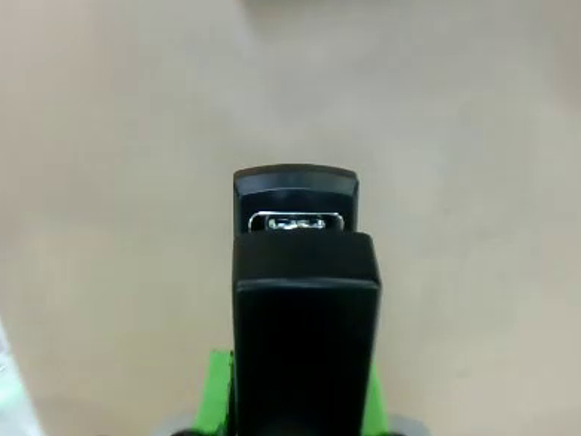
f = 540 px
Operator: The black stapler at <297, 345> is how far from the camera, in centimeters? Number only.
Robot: 10.7
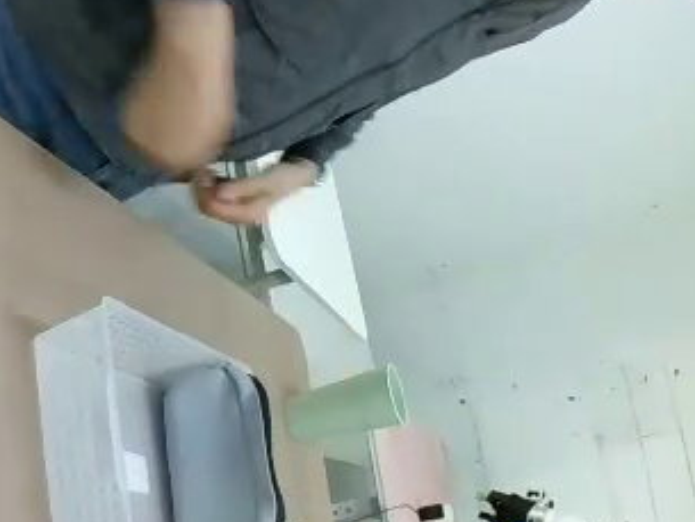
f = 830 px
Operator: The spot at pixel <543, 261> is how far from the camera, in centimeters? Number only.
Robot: 363.5
